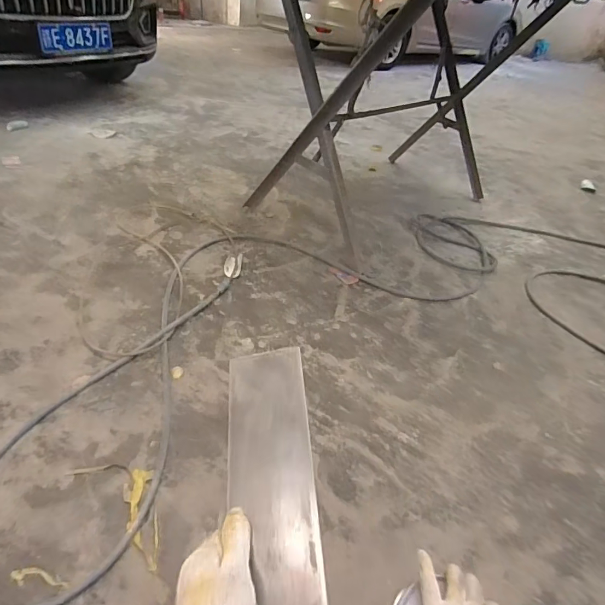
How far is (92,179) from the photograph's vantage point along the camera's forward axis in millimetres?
1852

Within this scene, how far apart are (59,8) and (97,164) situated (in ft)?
2.897

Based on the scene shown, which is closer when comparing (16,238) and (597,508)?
(597,508)

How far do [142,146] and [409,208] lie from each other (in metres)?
1.493

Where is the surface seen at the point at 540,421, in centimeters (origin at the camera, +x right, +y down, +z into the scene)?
(62.0, 30.1, 117.3)

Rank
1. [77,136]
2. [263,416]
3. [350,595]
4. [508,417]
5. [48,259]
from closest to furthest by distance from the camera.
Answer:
[263,416] < [350,595] < [508,417] < [48,259] < [77,136]

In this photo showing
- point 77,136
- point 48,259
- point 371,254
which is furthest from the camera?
point 77,136

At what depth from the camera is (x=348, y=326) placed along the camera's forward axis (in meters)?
1.340

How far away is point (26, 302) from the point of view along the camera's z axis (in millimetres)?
1240

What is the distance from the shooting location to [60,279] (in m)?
1.329

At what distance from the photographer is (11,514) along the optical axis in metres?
0.834

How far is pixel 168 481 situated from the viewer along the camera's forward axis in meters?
0.924

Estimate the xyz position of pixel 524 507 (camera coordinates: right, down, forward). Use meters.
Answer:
(0.473, 0.429, 0.980)

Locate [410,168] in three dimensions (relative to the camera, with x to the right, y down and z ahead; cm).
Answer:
(66.9, -84.5, 255.8)

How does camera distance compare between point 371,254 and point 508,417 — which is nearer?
point 508,417

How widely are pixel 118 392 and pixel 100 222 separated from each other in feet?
2.669

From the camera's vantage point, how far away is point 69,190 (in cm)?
175.6

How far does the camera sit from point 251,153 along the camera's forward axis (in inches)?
89.98

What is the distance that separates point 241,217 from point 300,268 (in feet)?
1.320

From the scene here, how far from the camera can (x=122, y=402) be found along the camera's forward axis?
3.404 ft

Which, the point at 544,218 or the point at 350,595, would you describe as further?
the point at 544,218

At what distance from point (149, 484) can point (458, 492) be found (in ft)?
2.178

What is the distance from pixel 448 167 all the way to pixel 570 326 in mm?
1365
